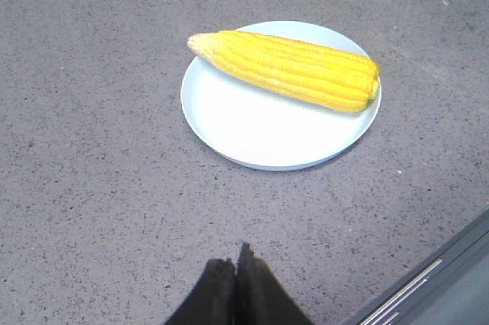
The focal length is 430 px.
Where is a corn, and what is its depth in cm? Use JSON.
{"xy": [332, 78], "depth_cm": 37.1}
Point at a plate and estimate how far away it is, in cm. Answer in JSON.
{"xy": [261, 129], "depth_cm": 39.6}
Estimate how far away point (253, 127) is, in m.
0.398
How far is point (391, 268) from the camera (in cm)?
32.2
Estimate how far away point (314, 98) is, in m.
0.386
